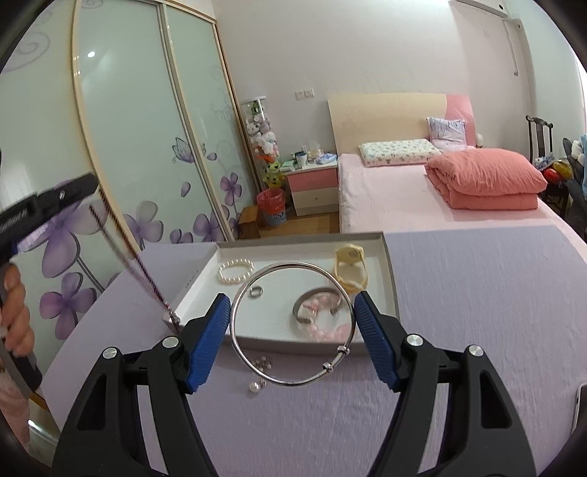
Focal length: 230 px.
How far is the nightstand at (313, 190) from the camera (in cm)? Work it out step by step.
Physical span ≈ 46.6 cm
Endpoints: (310, 164), (316, 214)
Span in the image = √((316 − 310)² + (214 − 164)²) = 50 px
Depth = focal length × physical span ÷ span in the image = 230 × 46.6 ÷ 50 = 214.4 cm
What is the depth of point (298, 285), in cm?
34.7
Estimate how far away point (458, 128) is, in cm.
150.0
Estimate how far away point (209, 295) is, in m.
0.367
